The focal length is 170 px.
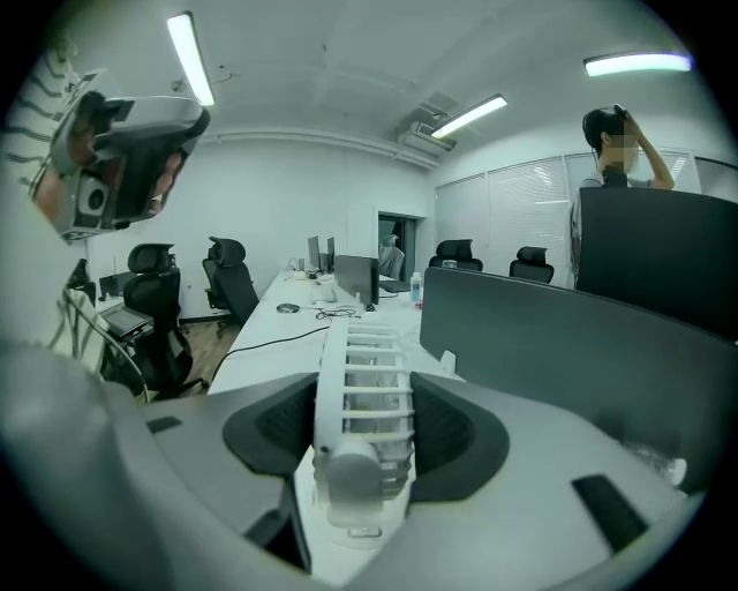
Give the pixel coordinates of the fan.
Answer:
(362,380)

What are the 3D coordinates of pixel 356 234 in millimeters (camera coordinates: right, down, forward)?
(-188, -962, 2913)

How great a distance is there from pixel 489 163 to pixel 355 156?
7.177 ft

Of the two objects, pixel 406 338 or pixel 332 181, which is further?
pixel 332 181

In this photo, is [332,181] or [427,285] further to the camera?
[332,181]

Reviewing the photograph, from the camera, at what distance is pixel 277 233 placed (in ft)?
7.975

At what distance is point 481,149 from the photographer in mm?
1984

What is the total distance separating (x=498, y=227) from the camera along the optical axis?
2.064 metres

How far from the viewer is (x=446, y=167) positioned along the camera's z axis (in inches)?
105.32

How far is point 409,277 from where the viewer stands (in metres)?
3.854

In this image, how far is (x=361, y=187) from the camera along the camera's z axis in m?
2.756

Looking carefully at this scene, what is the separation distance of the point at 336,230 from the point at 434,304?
104.44 inches

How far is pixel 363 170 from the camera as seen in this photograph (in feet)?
8.839

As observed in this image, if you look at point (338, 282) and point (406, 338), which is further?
point (338, 282)

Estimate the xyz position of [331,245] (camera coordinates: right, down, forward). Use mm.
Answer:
(-489, -609, 2265)

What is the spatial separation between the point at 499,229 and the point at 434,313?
2.545 metres

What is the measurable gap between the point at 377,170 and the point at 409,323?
312.7 centimetres

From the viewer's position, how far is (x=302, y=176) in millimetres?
2374
